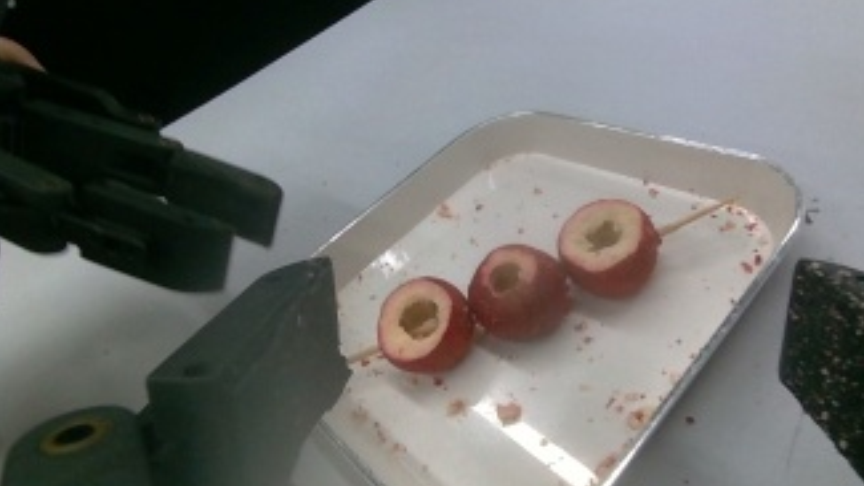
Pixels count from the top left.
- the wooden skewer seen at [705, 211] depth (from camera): 19.7 cm
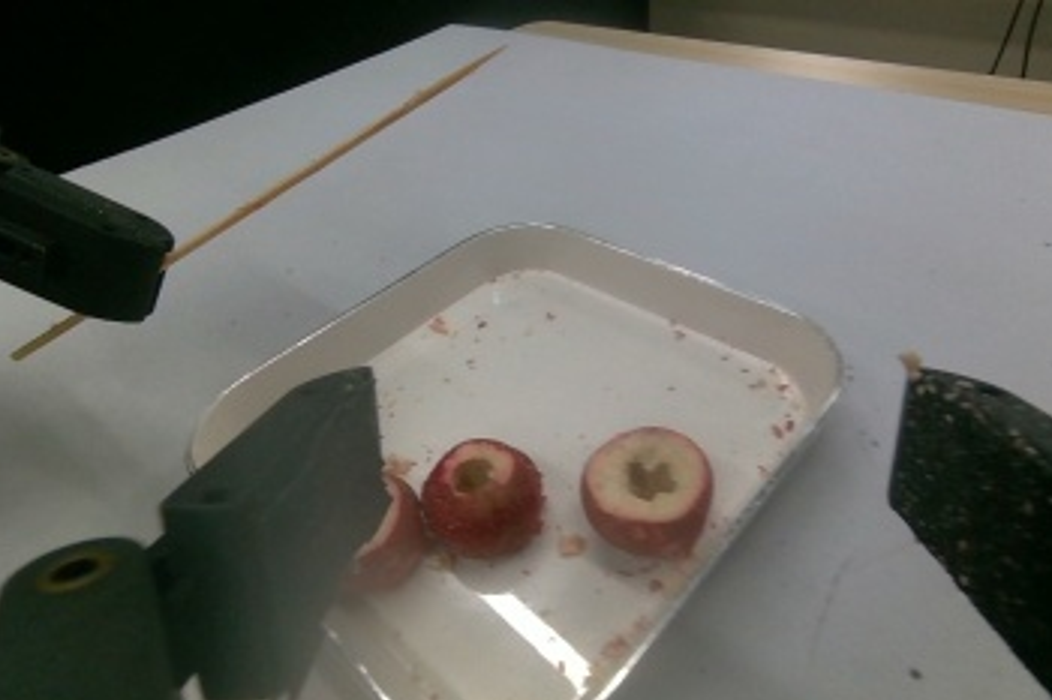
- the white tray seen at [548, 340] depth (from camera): 22.6 cm
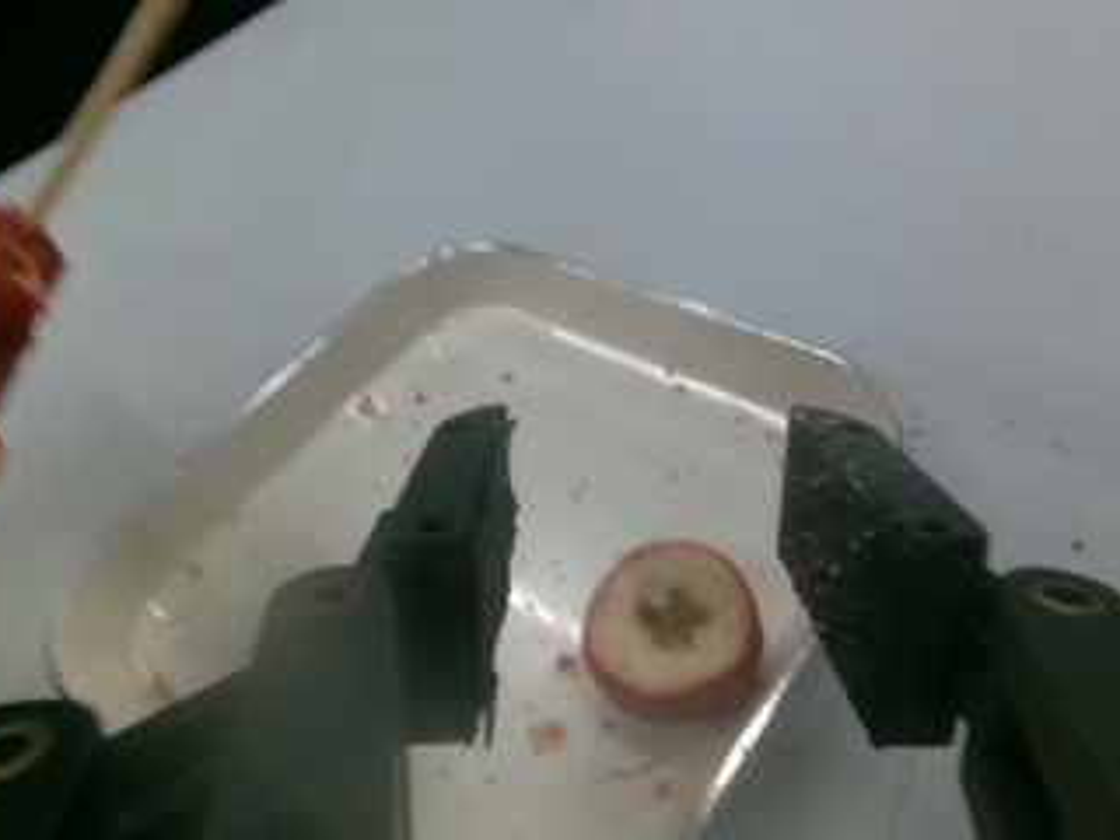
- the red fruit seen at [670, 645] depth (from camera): 12.8 cm
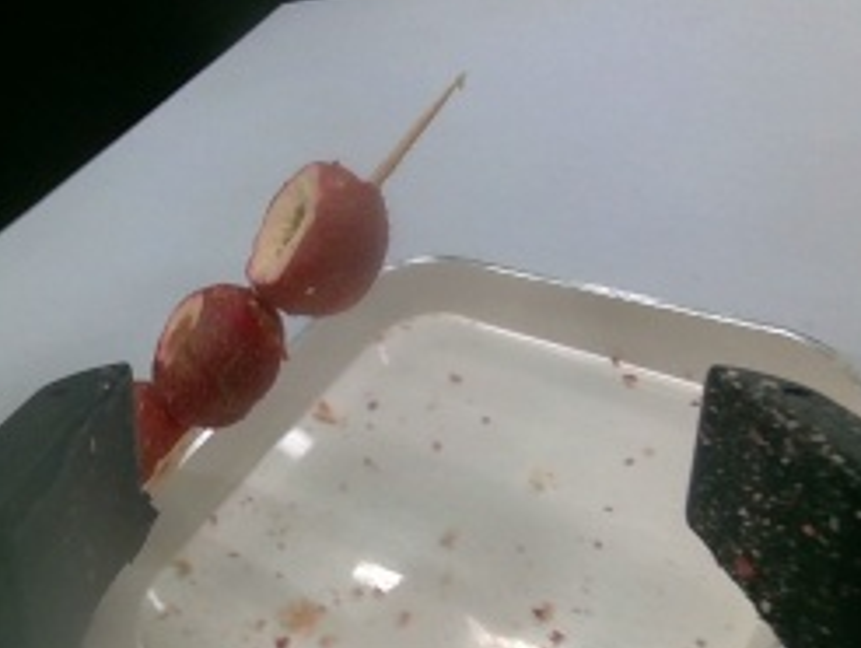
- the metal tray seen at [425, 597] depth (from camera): 17.2 cm
